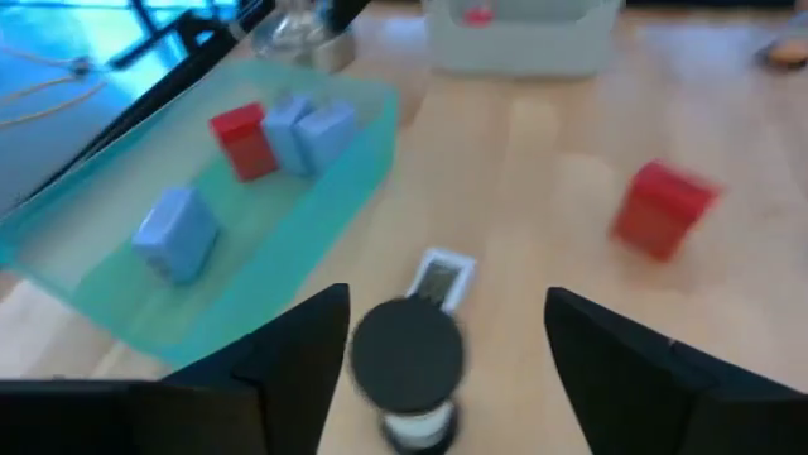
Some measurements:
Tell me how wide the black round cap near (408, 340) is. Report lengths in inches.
About 1.7in
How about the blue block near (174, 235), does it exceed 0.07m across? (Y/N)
N
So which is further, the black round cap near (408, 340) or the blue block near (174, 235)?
The blue block
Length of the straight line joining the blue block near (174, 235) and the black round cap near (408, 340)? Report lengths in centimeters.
About 21.0cm
